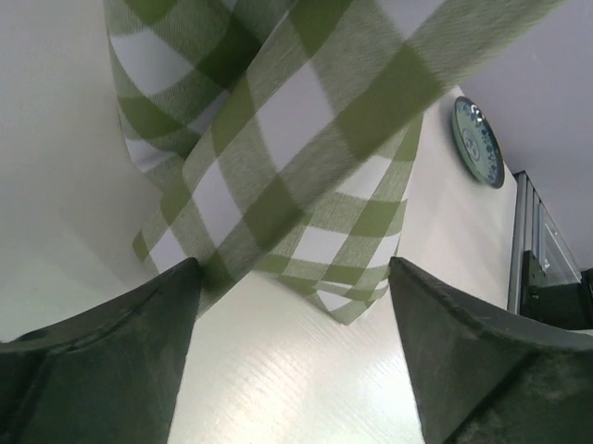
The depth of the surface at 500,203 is twenty-three inches.
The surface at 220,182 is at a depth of five inches.
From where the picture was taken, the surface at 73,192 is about seven inches away.
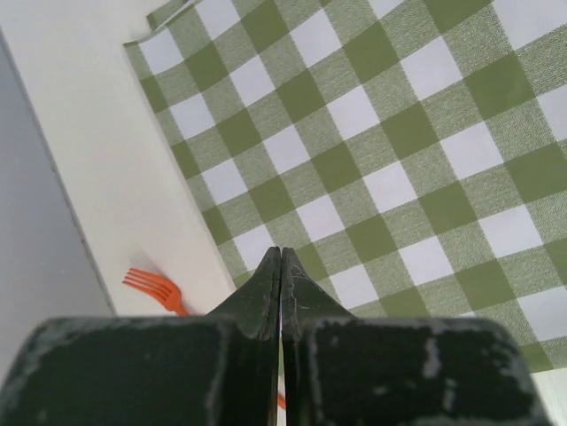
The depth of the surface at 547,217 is seven inches.
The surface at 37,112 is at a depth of twelve inches.
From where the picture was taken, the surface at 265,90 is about nine inches away.
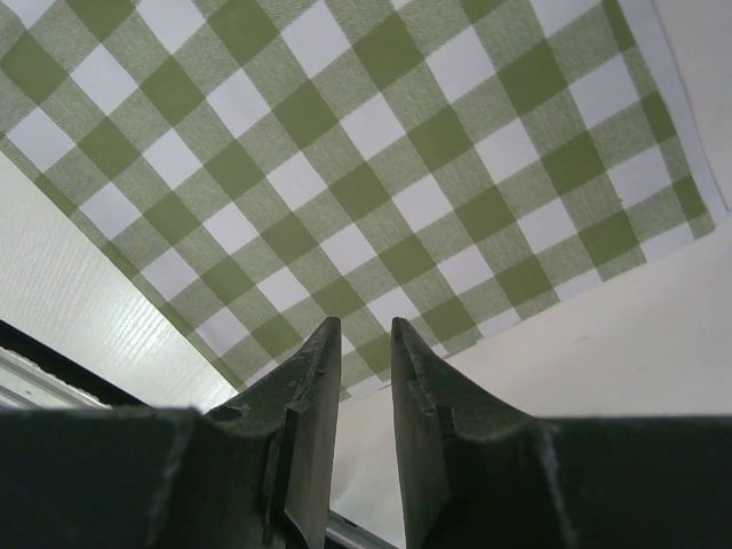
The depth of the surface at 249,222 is ten inches.
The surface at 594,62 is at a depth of eight inches.
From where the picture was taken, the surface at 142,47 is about eight inches away.
